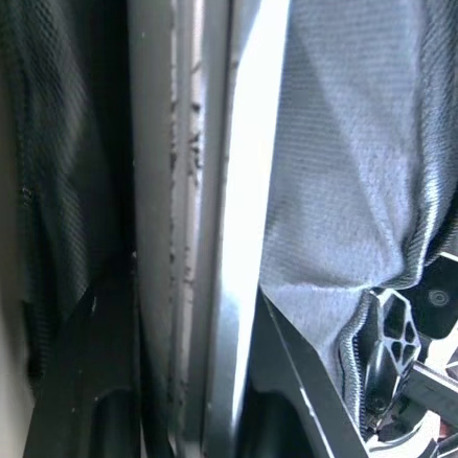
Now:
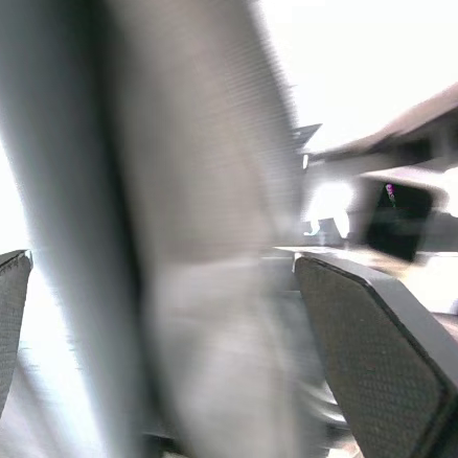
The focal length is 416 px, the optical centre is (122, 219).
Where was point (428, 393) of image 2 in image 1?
on the gripper
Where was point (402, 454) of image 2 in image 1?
on the gripper
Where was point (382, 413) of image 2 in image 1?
on the gripper
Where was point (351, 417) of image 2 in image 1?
on the gripper
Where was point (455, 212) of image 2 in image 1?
out of view
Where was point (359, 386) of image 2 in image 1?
on the gripper
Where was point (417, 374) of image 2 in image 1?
on the gripper
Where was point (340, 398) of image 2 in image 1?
on the gripper
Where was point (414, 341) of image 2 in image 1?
on the gripper
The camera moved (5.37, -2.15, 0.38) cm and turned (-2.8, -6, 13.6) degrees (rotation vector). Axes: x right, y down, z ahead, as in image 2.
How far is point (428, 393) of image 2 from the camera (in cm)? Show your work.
Same point in image 1: it moves with the camera, so can't triangulate
Depth by eye ≈ 6.2 cm
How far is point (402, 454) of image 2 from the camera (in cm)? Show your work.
Same point in image 1: it moves with the camera, so can't triangulate
Depth by eye ≈ 6.7 cm
